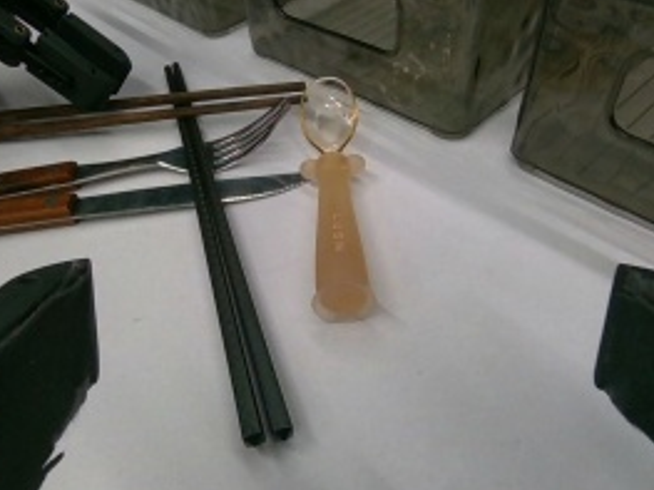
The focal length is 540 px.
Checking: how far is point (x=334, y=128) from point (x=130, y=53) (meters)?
About 0.17 m apart.
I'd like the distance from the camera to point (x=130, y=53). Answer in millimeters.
It's about 338 mm away.
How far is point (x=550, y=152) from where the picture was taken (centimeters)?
Maybe 21 cm.
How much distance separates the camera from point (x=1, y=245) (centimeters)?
It's about 23 cm away.
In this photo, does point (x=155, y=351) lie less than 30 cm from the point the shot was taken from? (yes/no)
Yes.
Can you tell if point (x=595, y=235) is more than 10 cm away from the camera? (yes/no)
Yes.
